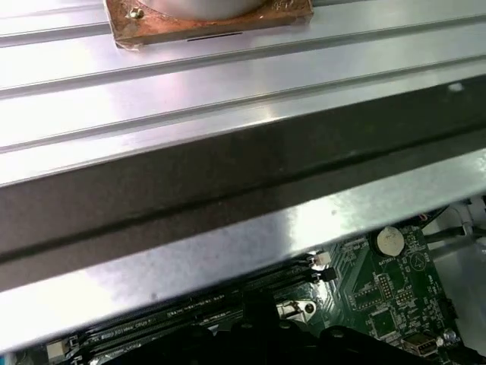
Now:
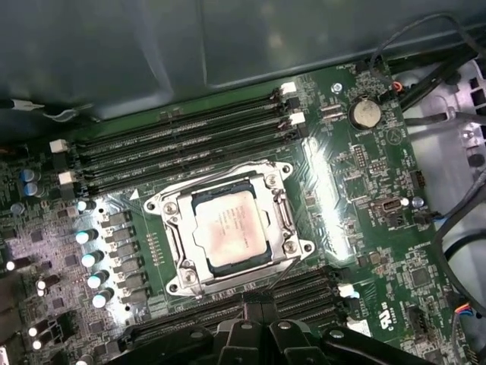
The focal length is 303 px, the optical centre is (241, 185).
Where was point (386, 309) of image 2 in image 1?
out of view
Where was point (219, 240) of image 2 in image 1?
out of view
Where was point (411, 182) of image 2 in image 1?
[440, 312]
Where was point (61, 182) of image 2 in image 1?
[51, 354]
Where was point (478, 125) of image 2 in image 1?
out of view
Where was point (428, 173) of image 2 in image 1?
[452, 294]
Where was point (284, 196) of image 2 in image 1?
hidden
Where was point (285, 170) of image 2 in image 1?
[308, 309]
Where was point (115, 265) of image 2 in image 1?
out of view
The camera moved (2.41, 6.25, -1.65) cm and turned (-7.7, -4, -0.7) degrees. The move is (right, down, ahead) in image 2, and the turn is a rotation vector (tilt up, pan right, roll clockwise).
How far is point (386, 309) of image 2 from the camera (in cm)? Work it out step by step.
In image 1: out of view, so can't triangulate
Depth by eye ≈ 21.1 cm
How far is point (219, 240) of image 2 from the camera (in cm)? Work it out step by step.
In image 1: out of view, so can't triangulate
Depth by eye ≈ 19.5 cm
